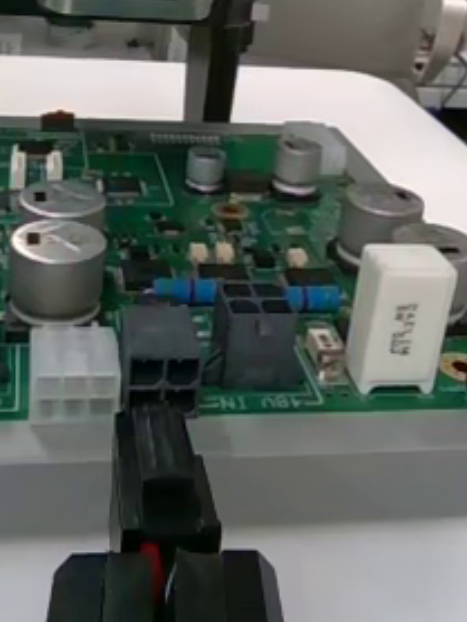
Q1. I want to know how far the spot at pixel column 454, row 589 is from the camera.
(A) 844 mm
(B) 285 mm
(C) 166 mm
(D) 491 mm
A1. C

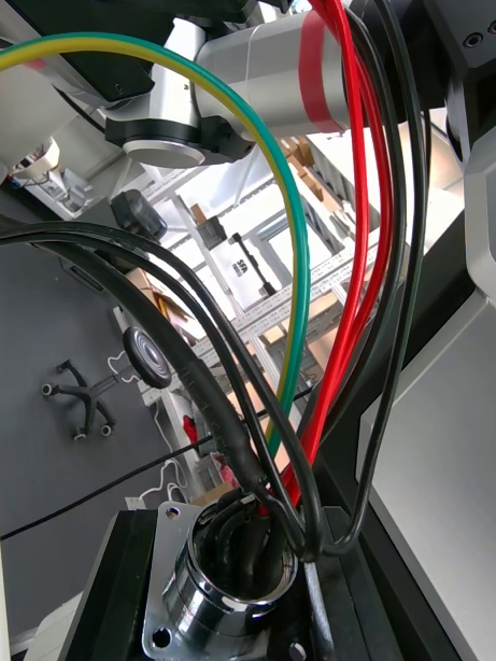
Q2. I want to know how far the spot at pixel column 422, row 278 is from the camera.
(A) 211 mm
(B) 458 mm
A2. A

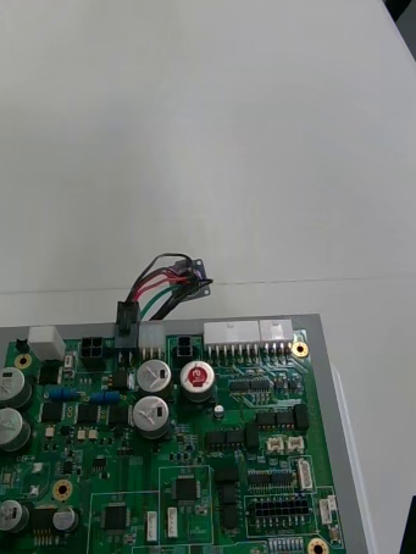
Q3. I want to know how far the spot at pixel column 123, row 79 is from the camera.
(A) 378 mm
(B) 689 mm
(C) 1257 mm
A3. B

